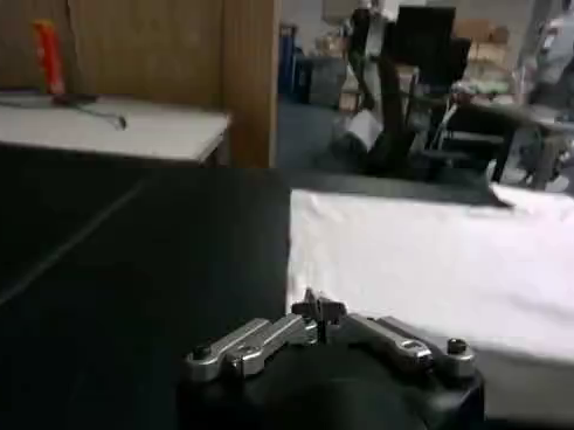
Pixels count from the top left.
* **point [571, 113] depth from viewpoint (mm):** 1799
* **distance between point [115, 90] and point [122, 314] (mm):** 1340
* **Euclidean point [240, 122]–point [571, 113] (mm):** 1611
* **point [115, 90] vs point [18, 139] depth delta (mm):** 648
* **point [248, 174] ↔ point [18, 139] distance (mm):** 506
